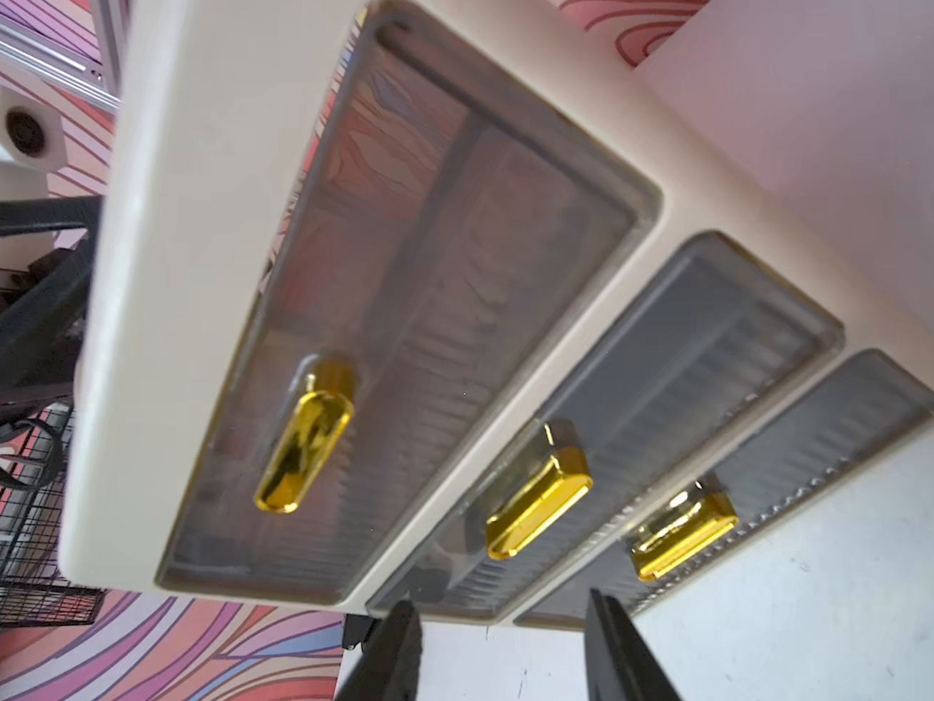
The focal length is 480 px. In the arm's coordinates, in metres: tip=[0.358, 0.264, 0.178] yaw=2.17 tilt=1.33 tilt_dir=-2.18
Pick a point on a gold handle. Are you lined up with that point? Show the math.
Gold handle: at (306, 434)
Spot straight below the gripper: (909, 687)
Offset right in the picture: about -0.029 m
Offset up in the picture: about 0.039 m
Picture right, in the arm's axes = (cos(yaw), sin(yaw)) = (cos(2.17), sin(2.17)) = (-0.564, 0.826)
Picture up, in the arm's axes = (-sin(yaw), cos(yaw)) = (-0.826, -0.564)
Move = offset right * picture right + offset up * picture up = -0.029 * (-0.564, 0.826) + 0.039 * (-0.826, -0.564) = (-0.016, -0.046) m
New position = tip + move = (0.358, 0.264) + (-0.016, -0.046) = (0.342, 0.218) m
Distance to move = sqrt((-0.016)^2 + (-0.046)^2) = 0.049 m
Lined up (within 0.02 m)? 0.049 >= 0.02, so no
